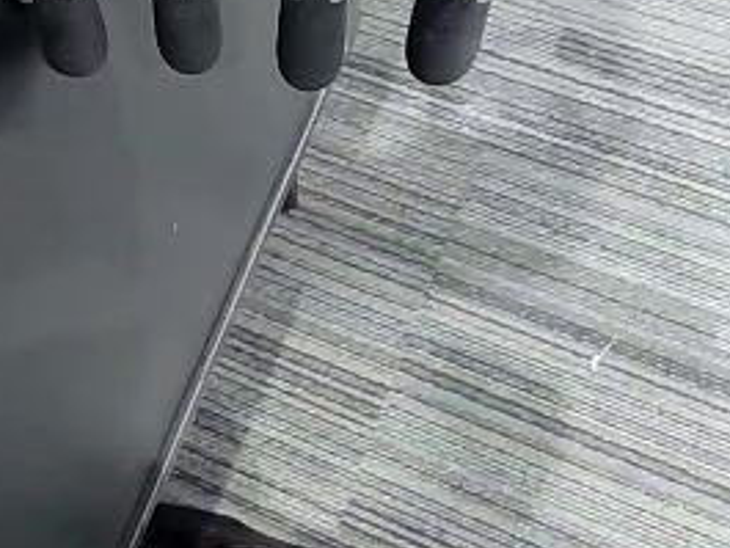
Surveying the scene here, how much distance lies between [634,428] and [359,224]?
9.33 inches

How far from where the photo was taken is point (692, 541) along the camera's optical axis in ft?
2.005

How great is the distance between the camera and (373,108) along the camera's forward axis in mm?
678

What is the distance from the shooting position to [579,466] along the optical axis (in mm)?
620

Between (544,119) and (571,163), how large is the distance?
0.040 meters

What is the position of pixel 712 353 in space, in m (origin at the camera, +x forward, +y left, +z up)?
(0.638, -0.235, -0.054)

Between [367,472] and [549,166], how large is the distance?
0.262 meters

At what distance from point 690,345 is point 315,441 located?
26.8 centimetres

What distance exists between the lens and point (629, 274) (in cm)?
65.0

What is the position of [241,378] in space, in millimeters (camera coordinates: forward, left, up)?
(633, 92, -77)

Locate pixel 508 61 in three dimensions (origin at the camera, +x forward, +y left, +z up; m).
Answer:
(0.687, -0.107, 0.164)

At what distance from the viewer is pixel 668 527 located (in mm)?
613

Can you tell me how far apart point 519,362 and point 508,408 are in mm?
34

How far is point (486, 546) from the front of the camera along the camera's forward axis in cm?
60.8

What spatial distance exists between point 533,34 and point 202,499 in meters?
0.431

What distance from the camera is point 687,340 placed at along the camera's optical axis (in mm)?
640

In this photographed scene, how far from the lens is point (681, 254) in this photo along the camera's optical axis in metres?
0.654

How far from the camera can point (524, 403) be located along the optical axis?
62.9 centimetres

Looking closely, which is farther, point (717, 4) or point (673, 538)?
point (717, 4)

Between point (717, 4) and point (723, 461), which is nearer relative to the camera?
point (723, 461)
